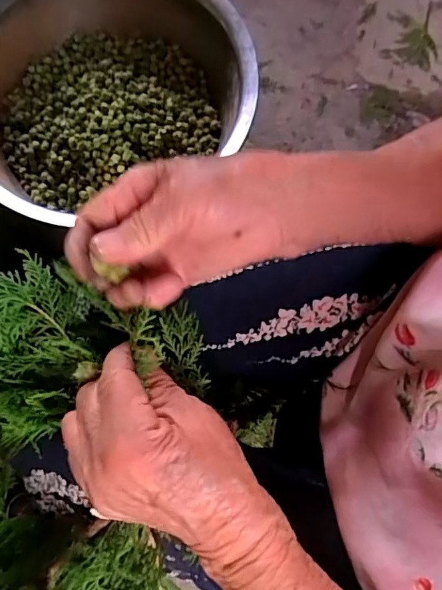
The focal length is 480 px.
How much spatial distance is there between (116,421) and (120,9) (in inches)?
31.50

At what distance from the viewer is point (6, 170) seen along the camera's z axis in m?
0.767

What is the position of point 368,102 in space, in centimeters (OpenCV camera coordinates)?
(25.2, -32.9, 90.1)

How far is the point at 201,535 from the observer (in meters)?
0.222

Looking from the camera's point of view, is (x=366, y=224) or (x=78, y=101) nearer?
(x=366, y=224)

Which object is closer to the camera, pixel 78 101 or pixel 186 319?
pixel 186 319

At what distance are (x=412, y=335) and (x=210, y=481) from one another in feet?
0.482

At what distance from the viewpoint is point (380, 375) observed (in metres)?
0.315

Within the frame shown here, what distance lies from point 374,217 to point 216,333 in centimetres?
12.4

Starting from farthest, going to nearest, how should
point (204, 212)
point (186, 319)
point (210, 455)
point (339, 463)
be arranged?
point (339, 463), point (186, 319), point (204, 212), point (210, 455)

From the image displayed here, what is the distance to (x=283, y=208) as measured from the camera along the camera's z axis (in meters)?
0.275

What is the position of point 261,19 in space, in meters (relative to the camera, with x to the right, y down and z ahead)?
(0.068, -0.490, 0.931)

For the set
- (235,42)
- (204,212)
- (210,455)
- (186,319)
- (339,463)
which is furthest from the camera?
(235,42)

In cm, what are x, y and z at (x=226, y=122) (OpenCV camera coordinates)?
(0.6, -27.0, 80.4)

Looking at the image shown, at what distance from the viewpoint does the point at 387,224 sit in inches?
11.87

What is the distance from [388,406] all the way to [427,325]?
6.2cm

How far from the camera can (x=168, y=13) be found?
2.662 feet

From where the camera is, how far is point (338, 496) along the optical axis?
12.03 inches

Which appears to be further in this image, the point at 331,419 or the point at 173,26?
the point at 173,26

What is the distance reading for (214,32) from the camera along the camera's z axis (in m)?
0.792

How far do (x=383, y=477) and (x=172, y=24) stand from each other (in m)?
0.776

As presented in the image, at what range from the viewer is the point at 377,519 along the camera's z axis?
282 mm

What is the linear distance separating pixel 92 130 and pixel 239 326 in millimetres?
553
